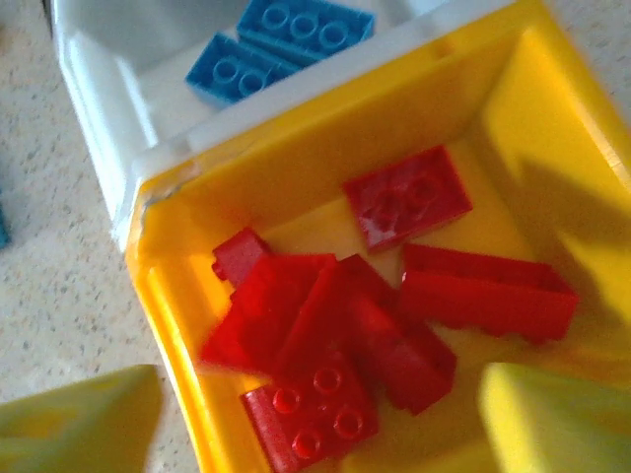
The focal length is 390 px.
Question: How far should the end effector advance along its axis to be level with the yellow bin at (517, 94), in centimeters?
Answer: 7.5 centimetres

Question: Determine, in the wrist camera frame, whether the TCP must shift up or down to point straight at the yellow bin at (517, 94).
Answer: up

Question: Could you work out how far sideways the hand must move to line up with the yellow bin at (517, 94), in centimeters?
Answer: right 6.8 centimetres

